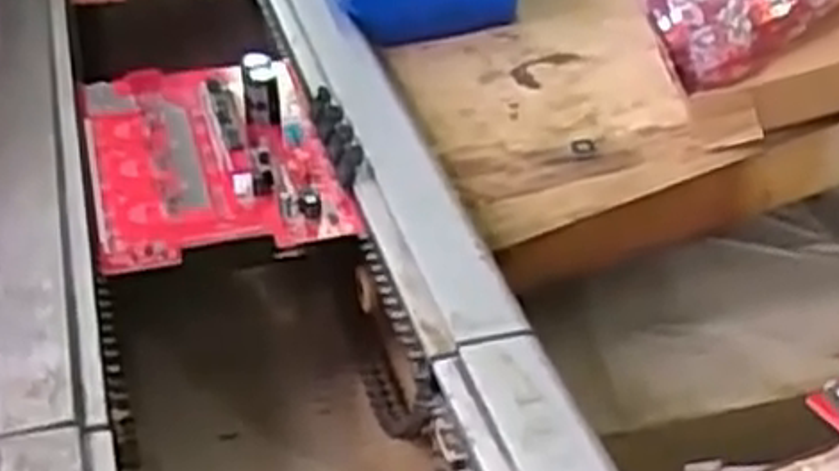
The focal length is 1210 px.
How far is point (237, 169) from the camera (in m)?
0.657
